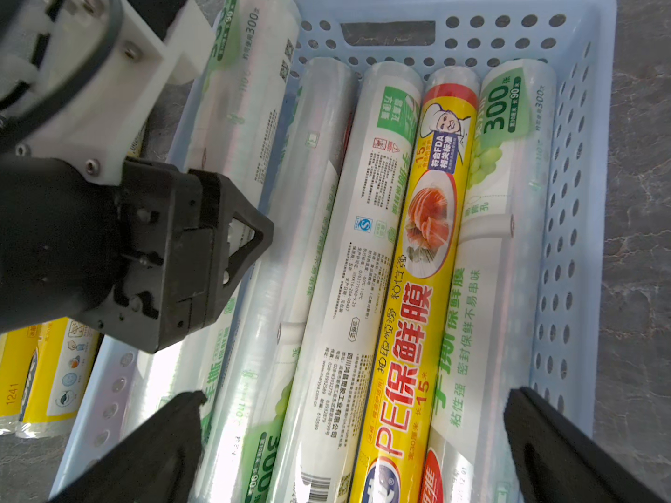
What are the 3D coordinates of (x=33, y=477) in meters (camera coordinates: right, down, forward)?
(-0.267, 0.186, 0.300)

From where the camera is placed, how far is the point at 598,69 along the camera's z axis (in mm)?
147

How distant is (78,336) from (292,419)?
213 millimetres

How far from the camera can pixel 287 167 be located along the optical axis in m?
0.237

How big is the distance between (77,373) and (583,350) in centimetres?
36.4

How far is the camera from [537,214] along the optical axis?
0.179 m

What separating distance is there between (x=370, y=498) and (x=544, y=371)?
11.7 cm

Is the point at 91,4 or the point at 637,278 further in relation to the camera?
the point at 637,278

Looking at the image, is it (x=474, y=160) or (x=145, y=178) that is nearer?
(x=145, y=178)

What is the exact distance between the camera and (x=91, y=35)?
0.385 ft

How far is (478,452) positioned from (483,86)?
0.715ft

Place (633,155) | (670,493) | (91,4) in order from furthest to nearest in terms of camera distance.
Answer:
(633,155)
(670,493)
(91,4)

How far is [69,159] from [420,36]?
21.4cm

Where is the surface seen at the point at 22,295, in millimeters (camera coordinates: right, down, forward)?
(-98, 13, 104)

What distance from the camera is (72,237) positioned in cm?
11.4

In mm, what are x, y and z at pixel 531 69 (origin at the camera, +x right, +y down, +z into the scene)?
(128, -110, 192)

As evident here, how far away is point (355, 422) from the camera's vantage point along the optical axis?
0.198 meters

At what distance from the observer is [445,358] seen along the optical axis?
0.185m

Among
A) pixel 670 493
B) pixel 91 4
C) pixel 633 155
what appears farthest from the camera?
pixel 633 155

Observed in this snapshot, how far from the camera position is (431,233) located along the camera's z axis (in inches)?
7.89

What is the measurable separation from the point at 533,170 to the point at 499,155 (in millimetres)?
21

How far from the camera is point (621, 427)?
7.19 inches

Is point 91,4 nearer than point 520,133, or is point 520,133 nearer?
point 91,4
